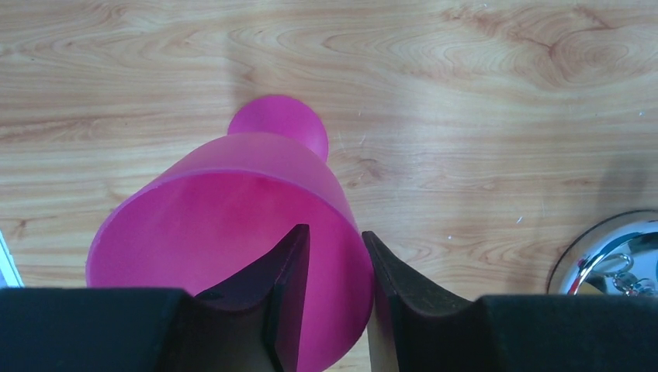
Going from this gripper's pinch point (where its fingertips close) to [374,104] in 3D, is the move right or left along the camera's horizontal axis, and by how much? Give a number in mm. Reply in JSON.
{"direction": "right", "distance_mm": 30}

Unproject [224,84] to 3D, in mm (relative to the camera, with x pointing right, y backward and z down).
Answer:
(-76, -231, -72)

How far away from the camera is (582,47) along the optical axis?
0.245m

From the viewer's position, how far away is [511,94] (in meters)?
0.253

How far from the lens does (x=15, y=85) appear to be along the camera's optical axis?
219 millimetres

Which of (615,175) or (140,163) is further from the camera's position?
(615,175)

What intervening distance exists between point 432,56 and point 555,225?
0.194 meters

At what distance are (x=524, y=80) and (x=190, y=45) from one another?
0.241 m

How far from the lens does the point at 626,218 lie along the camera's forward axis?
30.1 centimetres

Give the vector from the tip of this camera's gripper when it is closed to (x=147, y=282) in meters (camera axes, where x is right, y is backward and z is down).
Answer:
(-0.065, 0.033, 0.014)

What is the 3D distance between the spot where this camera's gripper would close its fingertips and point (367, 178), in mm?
124

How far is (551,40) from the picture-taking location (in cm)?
24.1

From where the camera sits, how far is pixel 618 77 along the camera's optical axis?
0.256 metres

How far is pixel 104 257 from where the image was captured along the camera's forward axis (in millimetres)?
99

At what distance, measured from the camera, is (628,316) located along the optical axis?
1.28 inches

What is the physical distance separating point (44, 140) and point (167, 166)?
0.084m

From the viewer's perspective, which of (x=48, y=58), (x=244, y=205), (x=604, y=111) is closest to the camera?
(x=244, y=205)

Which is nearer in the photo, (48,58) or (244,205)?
(244,205)

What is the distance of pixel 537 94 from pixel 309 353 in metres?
0.251

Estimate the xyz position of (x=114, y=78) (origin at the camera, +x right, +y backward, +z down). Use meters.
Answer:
(-0.148, -0.223, -0.075)

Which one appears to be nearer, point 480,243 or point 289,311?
point 289,311

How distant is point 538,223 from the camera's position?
11.77 inches

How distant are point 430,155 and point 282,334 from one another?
21.6 cm

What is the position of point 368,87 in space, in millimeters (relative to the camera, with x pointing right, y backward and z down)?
(24, -241, -74)

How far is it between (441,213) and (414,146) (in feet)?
0.217

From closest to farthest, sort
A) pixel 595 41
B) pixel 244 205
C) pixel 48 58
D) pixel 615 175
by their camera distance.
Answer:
pixel 244 205
pixel 48 58
pixel 595 41
pixel 615 175

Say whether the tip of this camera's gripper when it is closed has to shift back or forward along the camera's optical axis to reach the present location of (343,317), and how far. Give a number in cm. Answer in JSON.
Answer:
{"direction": "back", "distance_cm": 2.8}
